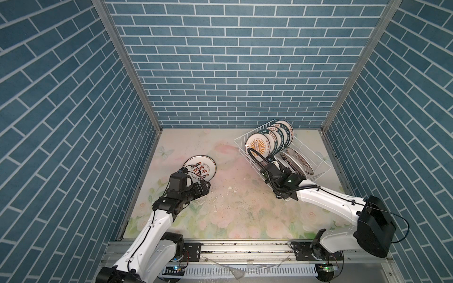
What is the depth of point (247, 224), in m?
0.831
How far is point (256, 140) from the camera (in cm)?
104.2
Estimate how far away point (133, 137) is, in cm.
96.4
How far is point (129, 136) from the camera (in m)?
0.926
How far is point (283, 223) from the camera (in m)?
0.834
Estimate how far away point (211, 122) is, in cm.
124.0
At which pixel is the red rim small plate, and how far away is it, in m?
(291, 128), 1.029 m
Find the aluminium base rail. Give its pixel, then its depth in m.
(190, 251), 0.748 m
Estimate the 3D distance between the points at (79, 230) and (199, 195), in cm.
43.5
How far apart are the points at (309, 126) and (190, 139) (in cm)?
86.3
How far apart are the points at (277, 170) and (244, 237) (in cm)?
37.6
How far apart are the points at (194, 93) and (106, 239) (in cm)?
84.0
